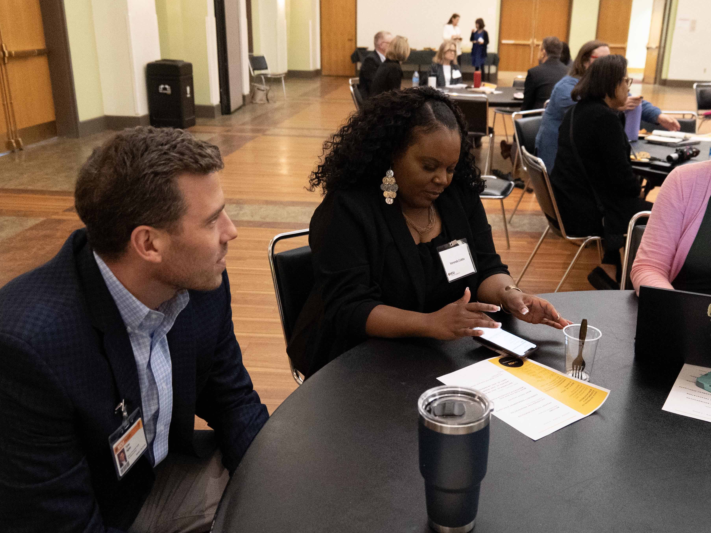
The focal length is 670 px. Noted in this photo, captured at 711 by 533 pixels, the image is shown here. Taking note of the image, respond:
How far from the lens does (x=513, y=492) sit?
0.99m

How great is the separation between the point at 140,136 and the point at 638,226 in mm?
1829

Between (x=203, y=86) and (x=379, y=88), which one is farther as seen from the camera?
(x=203, y=86)

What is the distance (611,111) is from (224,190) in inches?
134

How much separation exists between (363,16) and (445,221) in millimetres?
15298

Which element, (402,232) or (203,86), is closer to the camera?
(402,232)

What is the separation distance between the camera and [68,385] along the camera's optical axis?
1.05m

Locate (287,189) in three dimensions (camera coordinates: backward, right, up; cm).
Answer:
(-603, -60, 69)

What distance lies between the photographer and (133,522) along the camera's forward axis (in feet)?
4.46

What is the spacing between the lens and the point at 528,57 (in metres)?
16.2

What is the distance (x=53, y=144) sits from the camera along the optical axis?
305 inches

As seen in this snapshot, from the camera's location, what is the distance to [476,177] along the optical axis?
197cm

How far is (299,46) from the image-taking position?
16.0m

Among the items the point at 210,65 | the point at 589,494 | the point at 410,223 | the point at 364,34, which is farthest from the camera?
the point at 364,34

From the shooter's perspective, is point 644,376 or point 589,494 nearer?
point 589,494

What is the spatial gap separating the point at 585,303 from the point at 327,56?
52.7 feet

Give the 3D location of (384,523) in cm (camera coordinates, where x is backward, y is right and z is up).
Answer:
(-94, 4, -36)

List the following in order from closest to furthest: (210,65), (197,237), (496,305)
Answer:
(197,237), (496,305), (210,65)

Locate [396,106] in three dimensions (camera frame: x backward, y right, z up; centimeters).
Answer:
(-178, 11, 43)

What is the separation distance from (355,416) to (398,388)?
5.3 inches

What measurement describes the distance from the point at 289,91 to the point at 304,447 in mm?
13197

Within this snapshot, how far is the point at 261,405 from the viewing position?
1.57 m

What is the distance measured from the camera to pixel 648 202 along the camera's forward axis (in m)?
3.75
